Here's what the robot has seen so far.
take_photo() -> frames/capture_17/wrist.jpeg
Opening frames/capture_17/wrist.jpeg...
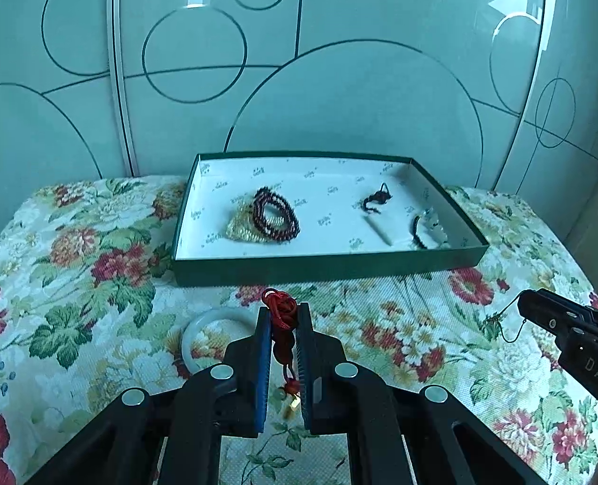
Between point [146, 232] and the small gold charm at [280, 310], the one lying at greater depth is point [146, 232].
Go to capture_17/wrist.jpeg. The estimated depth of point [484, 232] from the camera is 362 millimetres.
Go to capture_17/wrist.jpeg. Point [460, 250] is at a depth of 272 millimetres.
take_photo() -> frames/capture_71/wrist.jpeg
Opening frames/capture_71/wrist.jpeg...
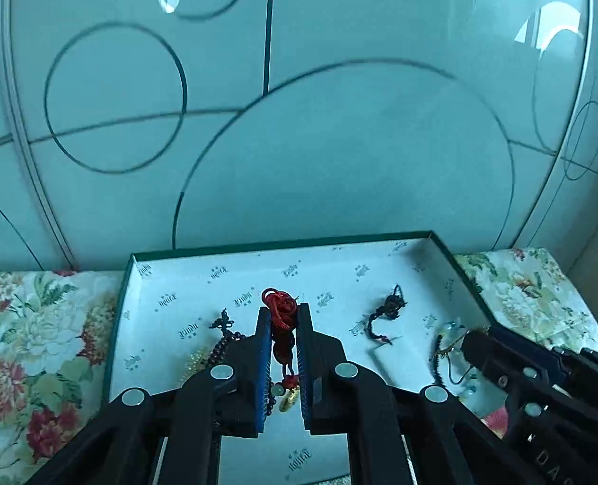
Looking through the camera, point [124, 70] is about 181 millimetres away.
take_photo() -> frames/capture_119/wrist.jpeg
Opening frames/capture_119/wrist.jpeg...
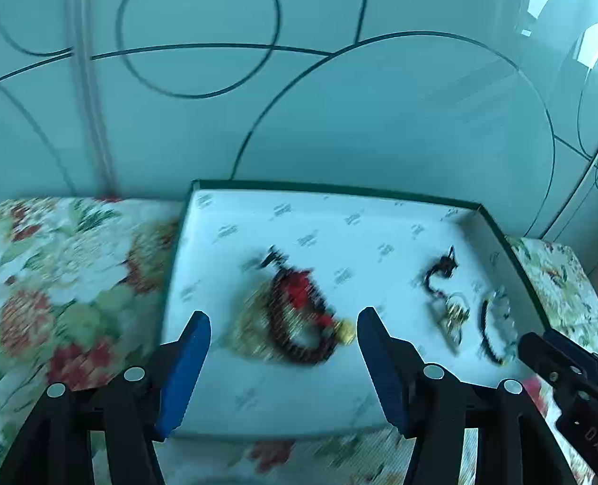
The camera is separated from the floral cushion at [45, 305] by 169 millimetres.
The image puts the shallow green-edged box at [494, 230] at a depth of 286 millimetres.
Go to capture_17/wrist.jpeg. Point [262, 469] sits 140 millimetres from the camera.
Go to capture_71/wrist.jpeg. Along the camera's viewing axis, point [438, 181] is 320 millimetres out.
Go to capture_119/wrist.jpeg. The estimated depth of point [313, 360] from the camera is 182 millimetres.
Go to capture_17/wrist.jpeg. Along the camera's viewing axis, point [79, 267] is 241 millimetres out.
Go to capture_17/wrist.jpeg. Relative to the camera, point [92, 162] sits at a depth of 393 millimetres.
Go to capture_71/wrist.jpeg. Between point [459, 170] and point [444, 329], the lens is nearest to point [444, 329].
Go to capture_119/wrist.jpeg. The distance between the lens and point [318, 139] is 284 millimetres.
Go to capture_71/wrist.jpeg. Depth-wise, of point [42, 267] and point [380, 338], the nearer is point [380, 338].
